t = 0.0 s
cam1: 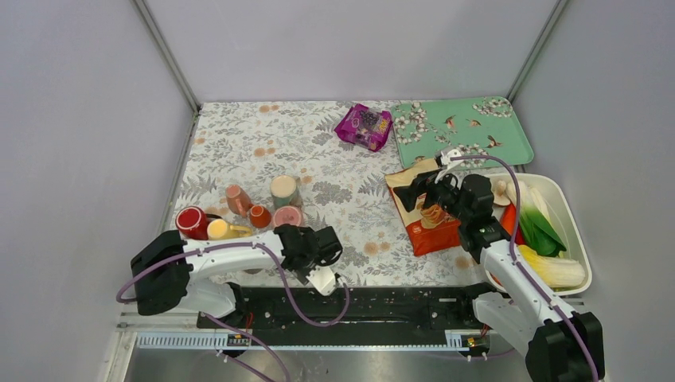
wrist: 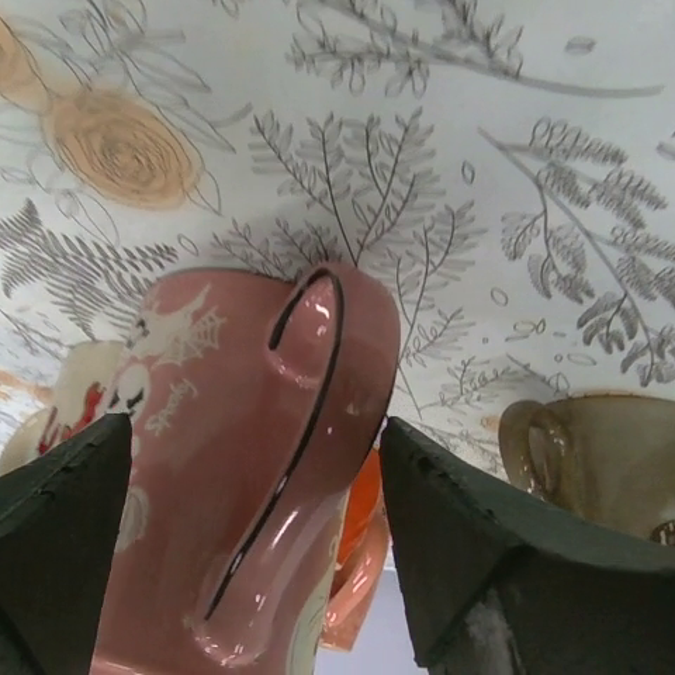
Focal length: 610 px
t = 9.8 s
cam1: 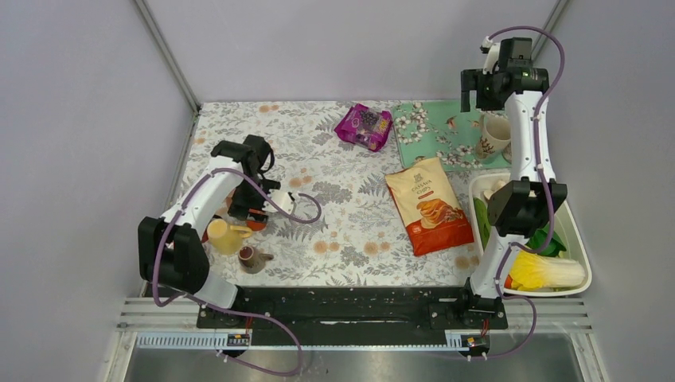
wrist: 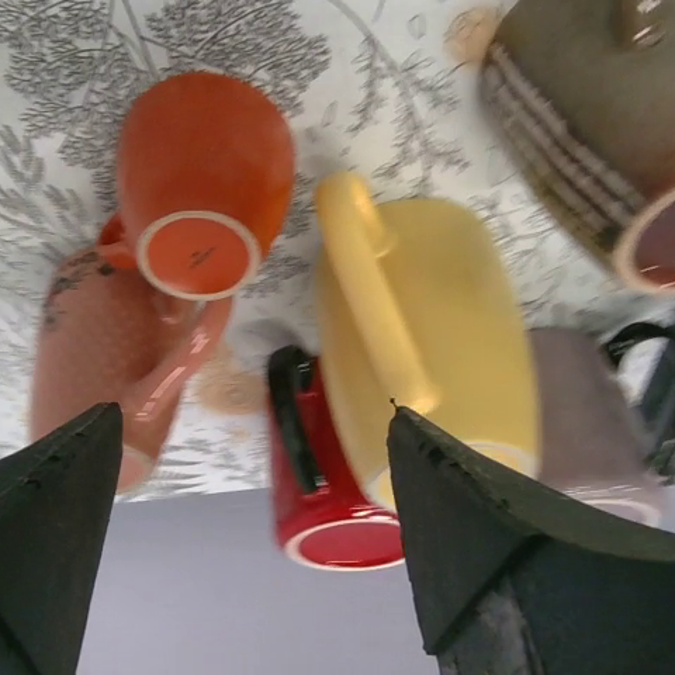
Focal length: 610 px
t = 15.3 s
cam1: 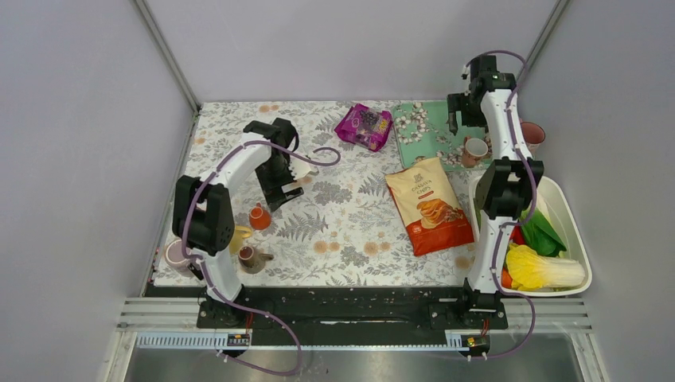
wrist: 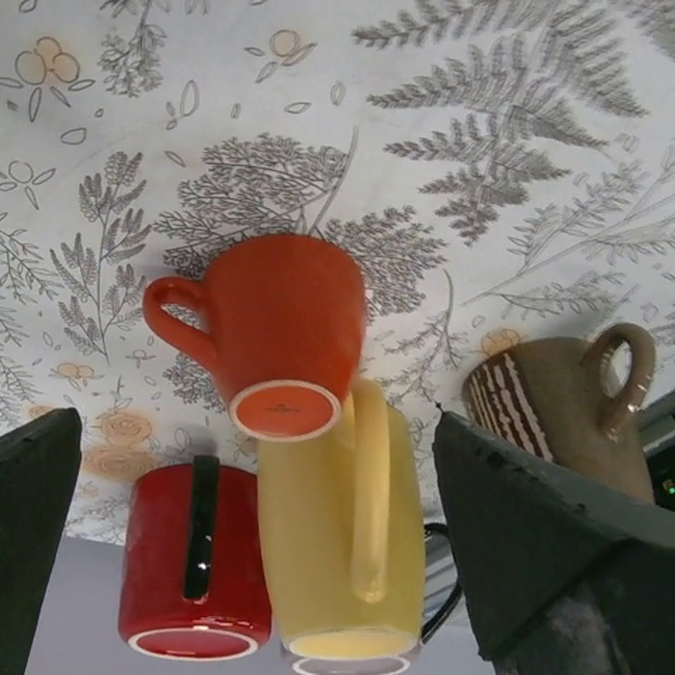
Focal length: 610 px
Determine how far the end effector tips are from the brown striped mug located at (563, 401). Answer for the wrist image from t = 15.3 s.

around 0.154m

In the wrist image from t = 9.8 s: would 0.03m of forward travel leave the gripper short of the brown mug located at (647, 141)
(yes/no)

yes

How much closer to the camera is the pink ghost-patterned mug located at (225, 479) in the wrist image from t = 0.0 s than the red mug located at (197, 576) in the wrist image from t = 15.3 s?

0.141m

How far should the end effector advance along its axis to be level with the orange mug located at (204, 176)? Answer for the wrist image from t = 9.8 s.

around 0.070m

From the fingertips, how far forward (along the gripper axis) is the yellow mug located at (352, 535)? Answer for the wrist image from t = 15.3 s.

around 0.017m

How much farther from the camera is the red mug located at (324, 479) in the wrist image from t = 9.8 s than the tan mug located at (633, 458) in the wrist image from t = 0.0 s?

0.088m

